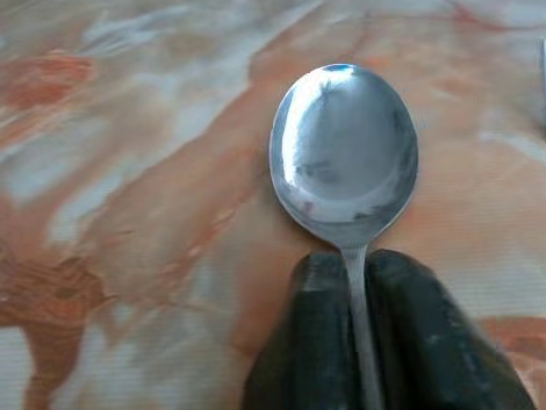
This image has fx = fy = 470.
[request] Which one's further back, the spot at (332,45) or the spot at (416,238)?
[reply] The spot at (332,45).
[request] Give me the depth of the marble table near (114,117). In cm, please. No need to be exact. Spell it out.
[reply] Eighteen centimetres.
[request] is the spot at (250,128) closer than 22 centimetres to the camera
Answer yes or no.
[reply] Yes.
